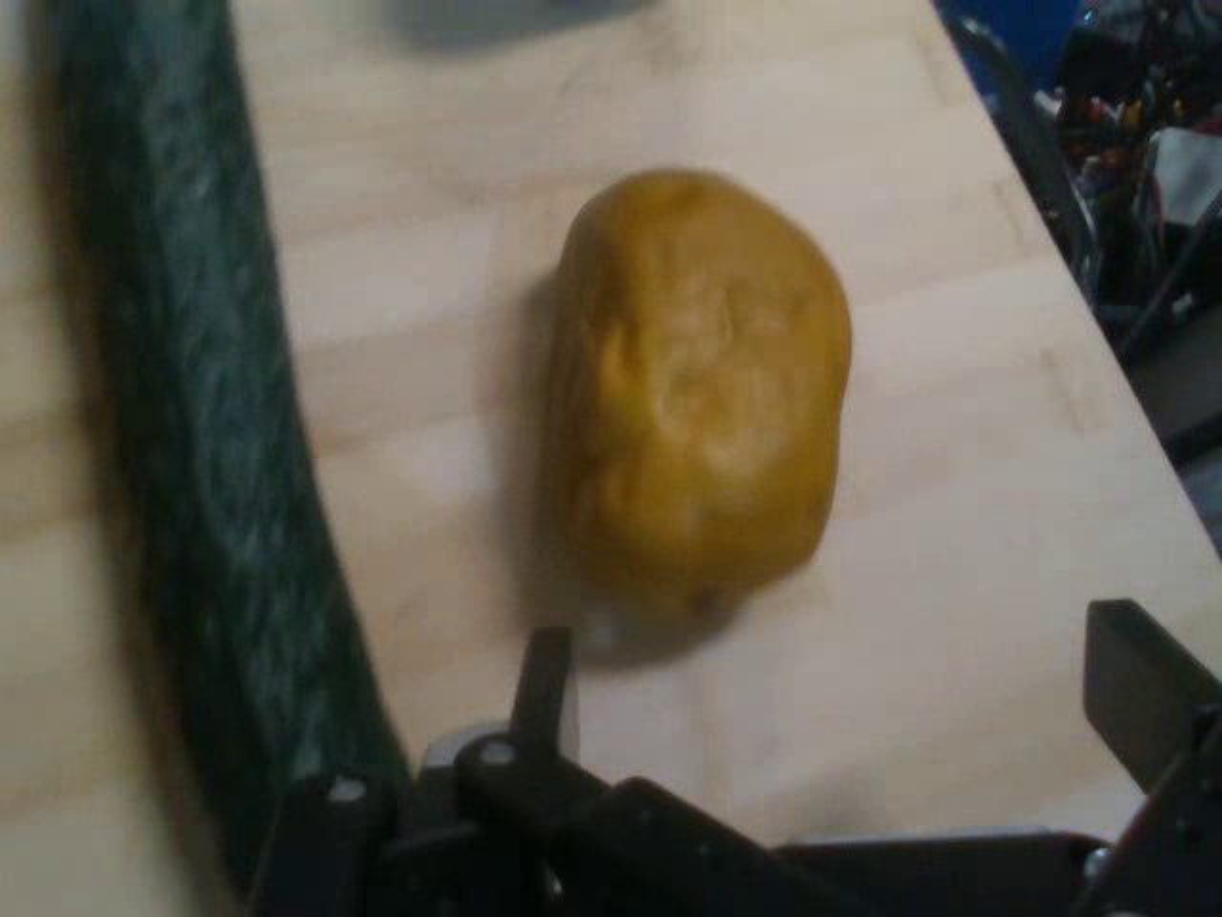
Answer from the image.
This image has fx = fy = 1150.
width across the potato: 0.059 m
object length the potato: 0.096 m
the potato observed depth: 0.214 m
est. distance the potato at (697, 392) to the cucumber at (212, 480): 0.089 m
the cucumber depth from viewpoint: 0.207 m
